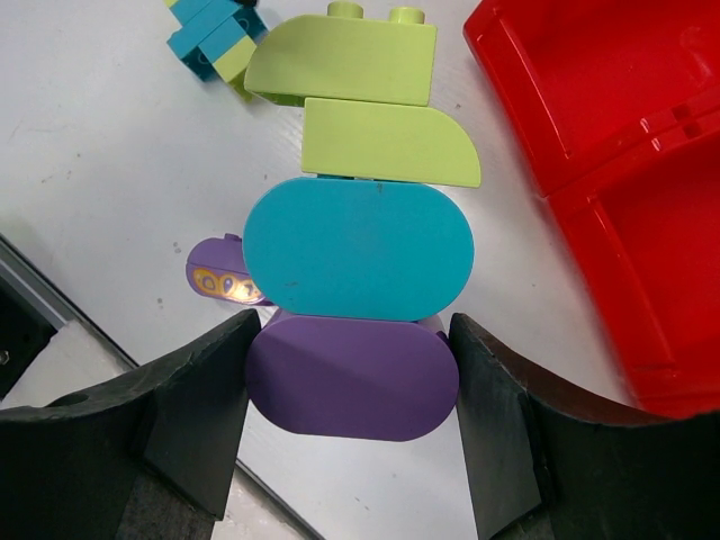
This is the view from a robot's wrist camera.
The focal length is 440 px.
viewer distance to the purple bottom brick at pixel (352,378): 12.6 cm
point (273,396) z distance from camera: 12.8 cm
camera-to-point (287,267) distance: 12.0 cm
